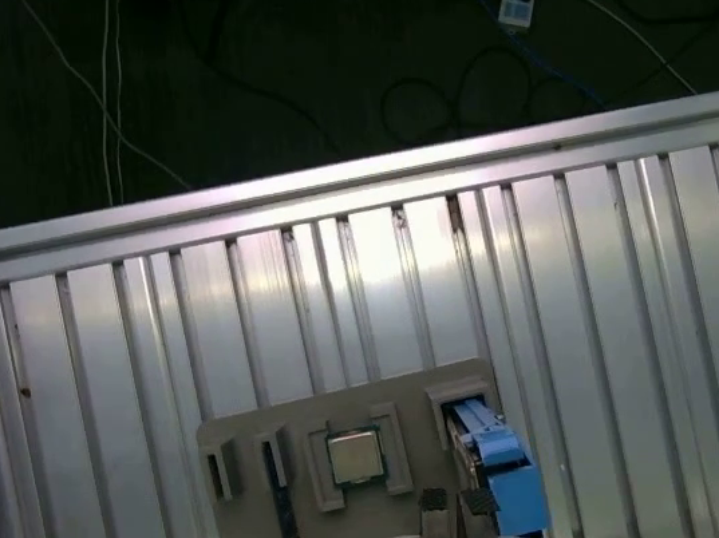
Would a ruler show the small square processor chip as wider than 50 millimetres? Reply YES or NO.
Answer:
NO
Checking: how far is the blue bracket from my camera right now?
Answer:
217 millimetres
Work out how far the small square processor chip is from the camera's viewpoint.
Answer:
352 millimetres
